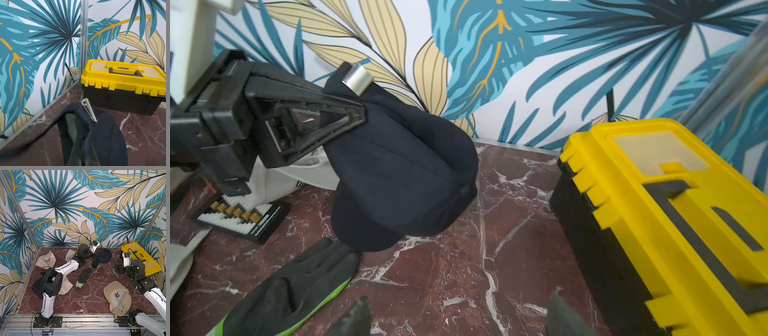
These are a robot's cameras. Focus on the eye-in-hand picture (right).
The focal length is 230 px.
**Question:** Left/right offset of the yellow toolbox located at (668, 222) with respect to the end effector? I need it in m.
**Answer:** right by 0.21

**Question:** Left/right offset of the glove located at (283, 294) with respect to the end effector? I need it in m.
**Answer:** left by 0.25

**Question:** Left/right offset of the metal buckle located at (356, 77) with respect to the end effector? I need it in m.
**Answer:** left by 0.09

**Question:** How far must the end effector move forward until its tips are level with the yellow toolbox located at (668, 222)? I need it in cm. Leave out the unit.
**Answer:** 13

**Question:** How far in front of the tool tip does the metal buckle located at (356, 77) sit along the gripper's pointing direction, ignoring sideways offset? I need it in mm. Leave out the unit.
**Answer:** 142

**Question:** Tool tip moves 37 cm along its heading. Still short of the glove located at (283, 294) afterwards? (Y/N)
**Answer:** N.

